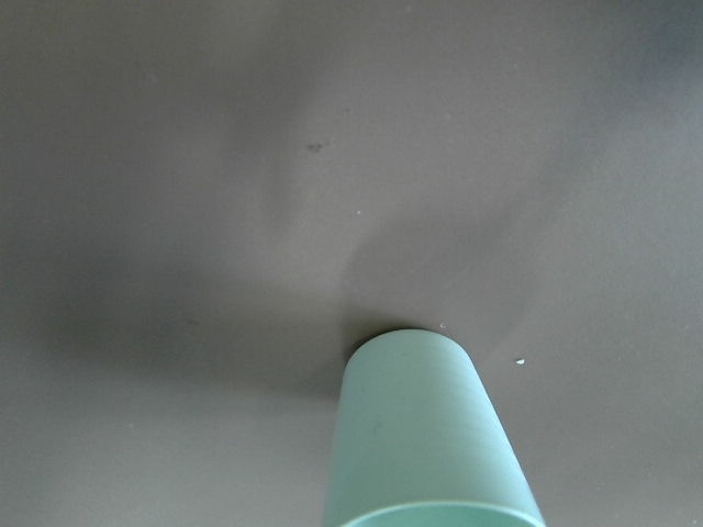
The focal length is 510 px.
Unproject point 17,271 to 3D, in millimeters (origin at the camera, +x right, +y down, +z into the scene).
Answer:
(-130, 4, 196)

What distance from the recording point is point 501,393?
0.243 metres

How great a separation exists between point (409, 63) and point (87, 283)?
0.147 metres

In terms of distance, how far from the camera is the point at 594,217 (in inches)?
7.38

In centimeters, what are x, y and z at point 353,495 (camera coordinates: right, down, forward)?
(0.0, 7.0, 15.3)

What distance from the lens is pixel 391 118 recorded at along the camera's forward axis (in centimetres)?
16.4

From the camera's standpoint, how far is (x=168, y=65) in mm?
153

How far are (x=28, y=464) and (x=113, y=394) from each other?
82 millimetres

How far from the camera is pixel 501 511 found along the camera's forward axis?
5.70 inches

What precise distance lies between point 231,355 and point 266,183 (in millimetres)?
87

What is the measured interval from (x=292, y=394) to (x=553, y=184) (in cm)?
14.7

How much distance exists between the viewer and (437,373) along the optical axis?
191 mm

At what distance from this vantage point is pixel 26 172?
6.79 inches

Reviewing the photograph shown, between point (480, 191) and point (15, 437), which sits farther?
point (15, 437)

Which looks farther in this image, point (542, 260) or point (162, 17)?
point (542, 260)

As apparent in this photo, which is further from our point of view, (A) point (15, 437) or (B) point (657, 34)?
(A) point (15, 437)

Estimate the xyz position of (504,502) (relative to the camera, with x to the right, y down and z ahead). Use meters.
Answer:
(0.044, 0.070, 0.147)

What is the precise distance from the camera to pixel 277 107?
161 mm

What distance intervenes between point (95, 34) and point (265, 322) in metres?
0.119

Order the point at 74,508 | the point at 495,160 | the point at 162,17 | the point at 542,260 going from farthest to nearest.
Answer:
the point at 74,508
the point at 542,260
the point at 495,160
the point at 162,17

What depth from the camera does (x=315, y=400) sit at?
0.243m

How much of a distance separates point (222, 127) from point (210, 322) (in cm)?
8.6

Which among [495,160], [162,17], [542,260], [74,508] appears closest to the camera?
[162,17]
